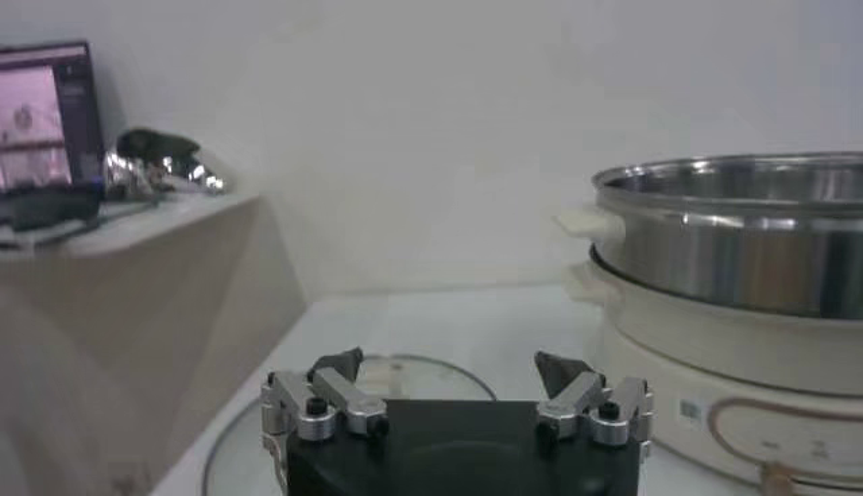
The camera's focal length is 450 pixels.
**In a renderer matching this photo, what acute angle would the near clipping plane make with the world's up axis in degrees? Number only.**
16

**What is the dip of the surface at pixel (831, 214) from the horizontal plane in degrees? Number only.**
73

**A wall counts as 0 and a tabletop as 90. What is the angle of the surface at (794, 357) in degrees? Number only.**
1

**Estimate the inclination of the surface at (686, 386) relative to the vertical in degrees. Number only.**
2

